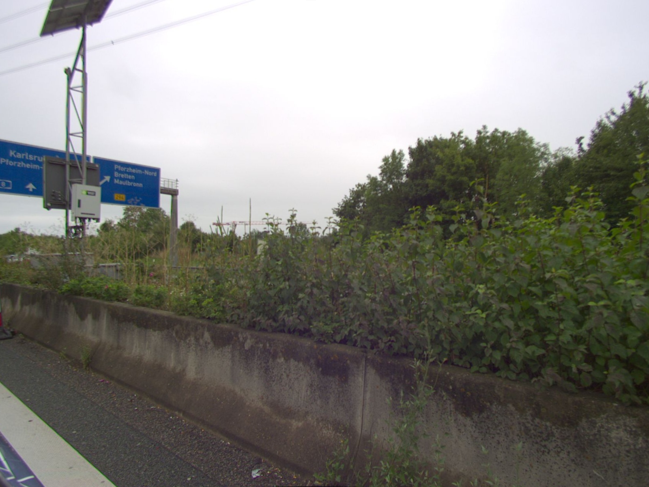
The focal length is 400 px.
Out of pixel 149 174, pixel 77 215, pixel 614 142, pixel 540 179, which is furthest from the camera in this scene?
pixel 149 174

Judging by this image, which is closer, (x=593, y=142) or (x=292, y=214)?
(x=292, y=214)

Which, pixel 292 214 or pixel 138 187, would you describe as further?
pixel 138 187

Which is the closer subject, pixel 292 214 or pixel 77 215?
pixel 292 214

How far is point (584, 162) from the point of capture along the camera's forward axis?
2492 centimetres

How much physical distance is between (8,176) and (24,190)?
1.42m

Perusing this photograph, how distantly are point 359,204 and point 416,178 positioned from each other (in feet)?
30.5

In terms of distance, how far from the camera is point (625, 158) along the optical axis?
22.9 metres

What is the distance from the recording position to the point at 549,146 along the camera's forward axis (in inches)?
1014

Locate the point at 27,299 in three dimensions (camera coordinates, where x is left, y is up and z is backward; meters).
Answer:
(5.37, -0.98, -7.17)

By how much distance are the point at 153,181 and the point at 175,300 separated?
133 ft

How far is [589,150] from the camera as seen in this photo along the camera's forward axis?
2938 centimetres

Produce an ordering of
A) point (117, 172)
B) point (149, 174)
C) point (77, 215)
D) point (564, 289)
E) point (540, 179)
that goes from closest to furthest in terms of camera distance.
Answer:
point (564, 289), point (77, 215), point (540, 179), point (117, 172), point (149, 174)

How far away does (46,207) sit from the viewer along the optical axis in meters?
8.49

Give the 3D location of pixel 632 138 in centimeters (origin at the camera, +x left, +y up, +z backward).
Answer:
(-1689, 561, -2260)

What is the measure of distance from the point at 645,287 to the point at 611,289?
0.27 m

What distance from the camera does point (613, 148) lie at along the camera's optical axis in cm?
2303

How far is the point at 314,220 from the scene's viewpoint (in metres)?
3.53

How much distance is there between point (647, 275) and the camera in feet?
6.08

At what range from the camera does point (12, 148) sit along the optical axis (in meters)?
32.6

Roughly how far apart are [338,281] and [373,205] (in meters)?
33.4

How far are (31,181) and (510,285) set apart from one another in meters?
40.9

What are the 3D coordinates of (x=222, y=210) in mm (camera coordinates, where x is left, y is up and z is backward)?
(1248, 387, -4900)
